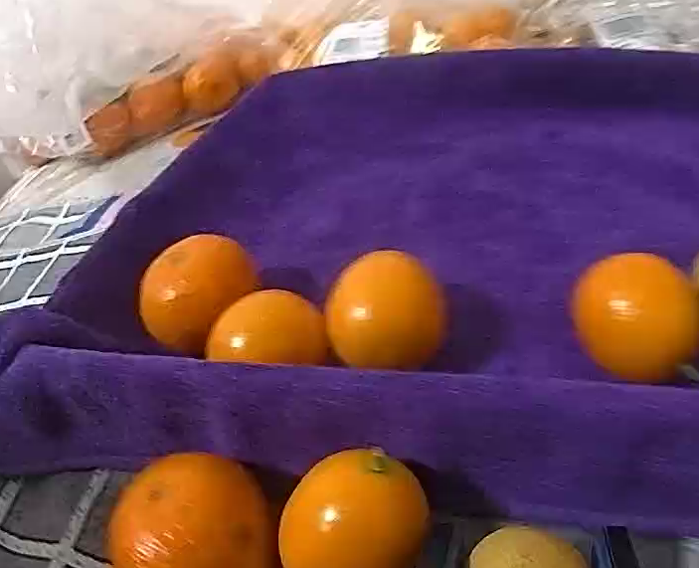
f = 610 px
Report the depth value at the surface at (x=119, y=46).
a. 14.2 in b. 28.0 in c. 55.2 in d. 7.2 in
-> a.
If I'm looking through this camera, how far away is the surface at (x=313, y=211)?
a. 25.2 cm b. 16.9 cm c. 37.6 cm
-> a.
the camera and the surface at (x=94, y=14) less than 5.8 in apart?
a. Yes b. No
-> b.
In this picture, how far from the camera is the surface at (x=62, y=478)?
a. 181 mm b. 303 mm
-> a.
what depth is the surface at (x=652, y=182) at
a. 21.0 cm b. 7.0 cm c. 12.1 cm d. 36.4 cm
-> a.
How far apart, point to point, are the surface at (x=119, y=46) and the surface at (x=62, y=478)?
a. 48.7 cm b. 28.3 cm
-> b.
